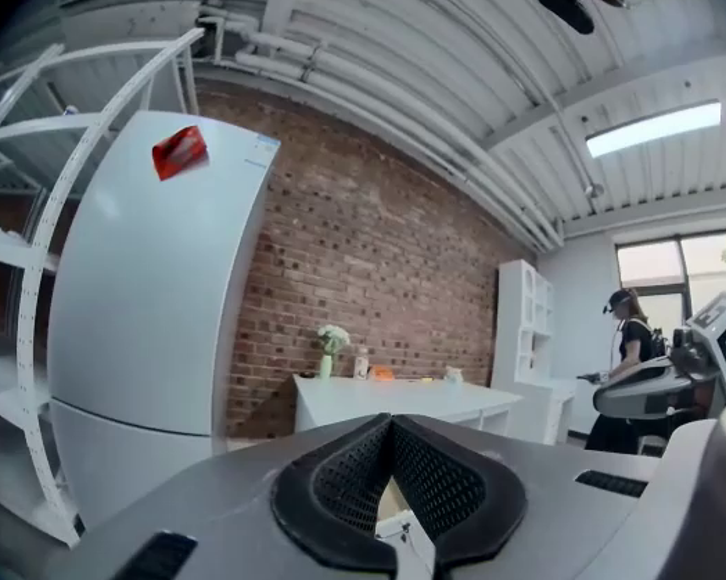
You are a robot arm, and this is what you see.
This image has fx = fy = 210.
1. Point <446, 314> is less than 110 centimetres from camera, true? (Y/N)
N
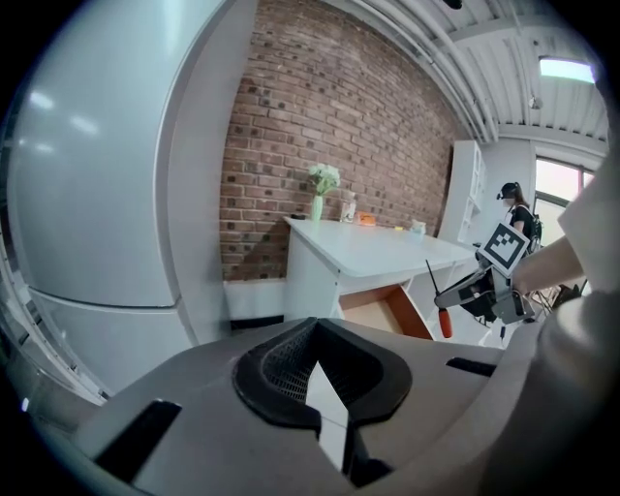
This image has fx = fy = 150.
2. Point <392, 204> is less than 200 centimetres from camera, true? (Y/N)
Y
